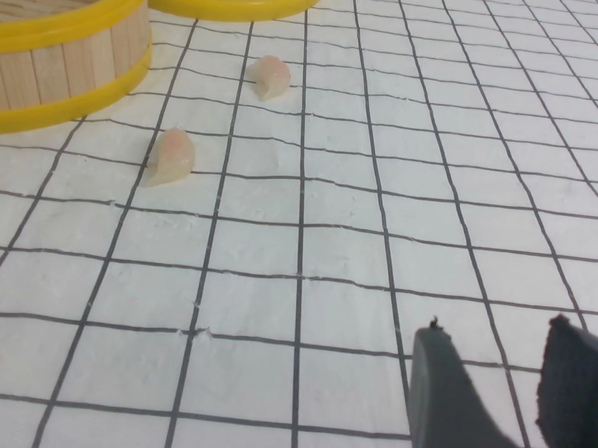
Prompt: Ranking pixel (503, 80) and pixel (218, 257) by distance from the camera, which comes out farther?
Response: Pixel (503, 80)

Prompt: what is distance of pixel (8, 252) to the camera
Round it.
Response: About 28 cm

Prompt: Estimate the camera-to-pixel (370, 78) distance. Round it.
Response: About 47 cm

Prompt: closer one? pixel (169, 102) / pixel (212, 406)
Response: Pixel (212, 406)

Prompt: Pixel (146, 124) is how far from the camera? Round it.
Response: About 38 cm

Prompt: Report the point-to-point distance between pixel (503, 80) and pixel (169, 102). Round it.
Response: About 28 cm

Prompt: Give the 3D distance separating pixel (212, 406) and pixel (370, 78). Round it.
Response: About 32 cm

